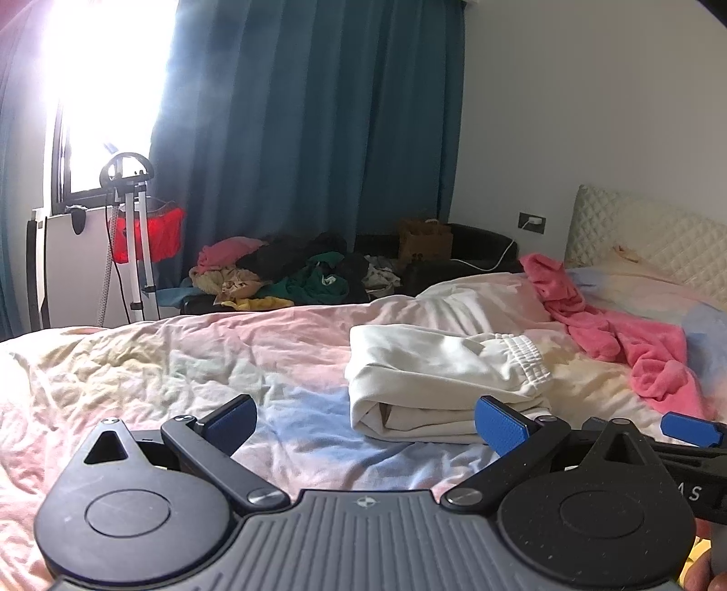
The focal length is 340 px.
[request] Camera distance of the trousers at (436, 378)? Answer in a sentence.
[reply] In camera coordinates, the trousers at (436, 378) have a depth of 0.477 metres.
[request] closest to cam between point (157, 210) and point (356, 402)? Answer in a sentence.
[reply] Looking at point (157, 210) and point (356, 402), the camera sits closer to point (356, 402).
[request] How far is point (595, 268) from where the picture was taken? Tell me briefly.
[reply] By my estimate, point (595, 268) is 1.030 metres from the camera.
[request] How far is it from point (183, 100) over to point (167, 521)? Answer in a sentence.
[reply] Measured point to point, point (183, 100) and point (167, 521) are 1.877 metres apart.
[request] How far away does point (183, 100) sit from the point where this was shot? Tell me briefly.
[reply] Looking through the camera, point (183, 100) is about 1.254 metres away.
[request] depth of point (167, 521)
Tell me briefly.
[reply] Along the camera's viewing axis, point (167, 521) is 0.047 metres out.
[request] camera to point (630, 343) distance pls
Tell me briefly.
[reply] Along the camera's viewing axis, point (630, 343) is 0.668 metres out.
[request] How far is point (630, 343) from the trousers at (436, 378)? Answer in a sentence.
[reply] A string stretched from point (630, 343) to the trousers at (436, 378) would measure 0.593 metres.
